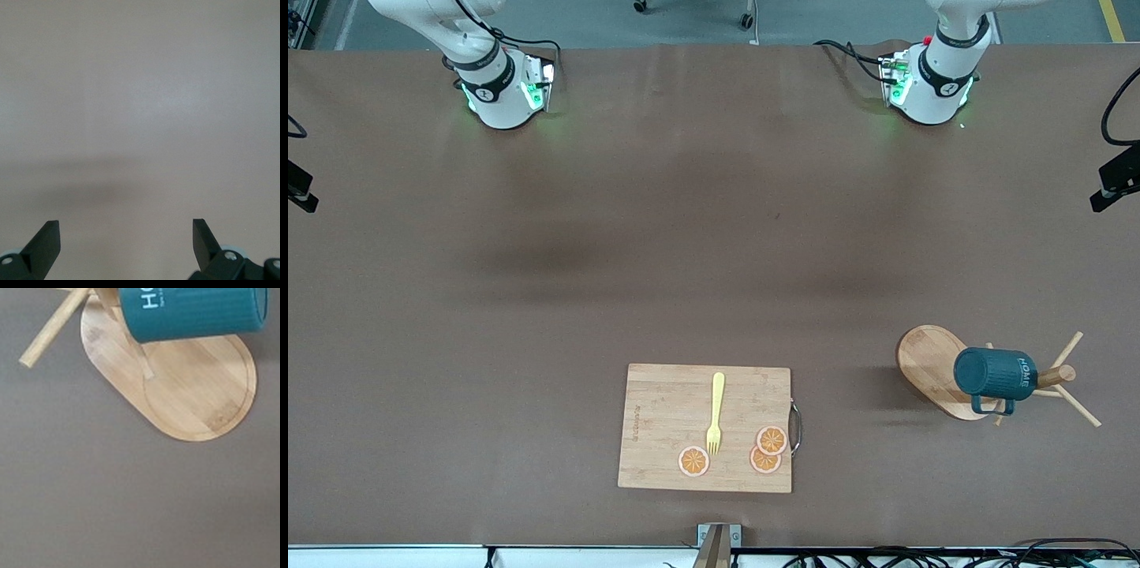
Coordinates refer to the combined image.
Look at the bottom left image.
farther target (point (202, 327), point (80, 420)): point (80, 420)
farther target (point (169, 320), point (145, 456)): point (145, 456)
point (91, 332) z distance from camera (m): 0.632
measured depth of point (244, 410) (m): 0.634
